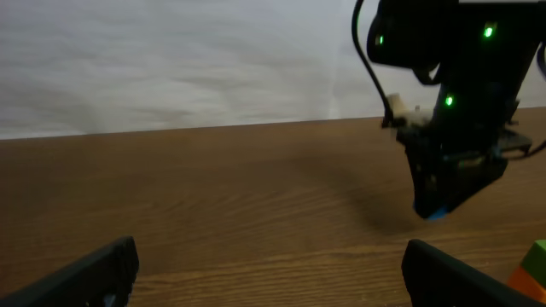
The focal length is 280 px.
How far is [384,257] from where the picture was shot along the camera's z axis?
318mm

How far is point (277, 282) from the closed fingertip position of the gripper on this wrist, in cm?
21.9

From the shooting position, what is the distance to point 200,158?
523 millimetres

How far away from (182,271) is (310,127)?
442 millimetres

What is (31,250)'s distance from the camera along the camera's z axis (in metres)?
0.329

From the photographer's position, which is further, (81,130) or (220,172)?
(81,130)

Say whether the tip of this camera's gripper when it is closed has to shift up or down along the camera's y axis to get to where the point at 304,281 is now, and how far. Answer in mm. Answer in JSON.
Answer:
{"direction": "down", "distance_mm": 99}

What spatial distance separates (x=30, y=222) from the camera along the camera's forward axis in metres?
0.371

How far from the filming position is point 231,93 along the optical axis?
62.2 centimetres

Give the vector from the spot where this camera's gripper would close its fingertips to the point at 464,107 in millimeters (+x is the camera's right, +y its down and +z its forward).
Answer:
(169, -75, 139)

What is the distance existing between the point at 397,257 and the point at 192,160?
0.368 m

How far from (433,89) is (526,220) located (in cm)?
41.8

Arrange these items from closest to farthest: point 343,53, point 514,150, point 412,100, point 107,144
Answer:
1. point 514,150
2. point 107,144
3. point 343,53
4. point 412,100

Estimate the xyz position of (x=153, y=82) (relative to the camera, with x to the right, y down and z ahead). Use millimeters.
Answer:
(-241, -152, 584)

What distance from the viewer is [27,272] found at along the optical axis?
0.989 ft

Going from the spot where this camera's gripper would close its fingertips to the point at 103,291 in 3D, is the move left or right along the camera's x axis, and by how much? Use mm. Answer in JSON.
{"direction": "left", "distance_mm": 50}

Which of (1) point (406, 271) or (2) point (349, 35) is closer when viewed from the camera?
(1) point (406, 271)

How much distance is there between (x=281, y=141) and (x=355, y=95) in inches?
9.21

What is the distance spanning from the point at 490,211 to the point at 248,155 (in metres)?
0.388

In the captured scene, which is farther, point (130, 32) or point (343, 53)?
point (343, 53)

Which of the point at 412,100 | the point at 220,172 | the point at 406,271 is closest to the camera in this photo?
the point at 406,271

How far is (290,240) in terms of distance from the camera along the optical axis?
0.342 metres

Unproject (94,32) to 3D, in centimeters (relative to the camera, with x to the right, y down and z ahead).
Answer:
(-32.9, -23.1, 52.2)

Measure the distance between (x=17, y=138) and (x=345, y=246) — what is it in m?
0.702

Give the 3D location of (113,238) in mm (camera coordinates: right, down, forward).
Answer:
(-194, 106, 346)

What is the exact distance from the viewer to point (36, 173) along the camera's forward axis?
0.478m

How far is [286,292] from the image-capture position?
0.280 metres
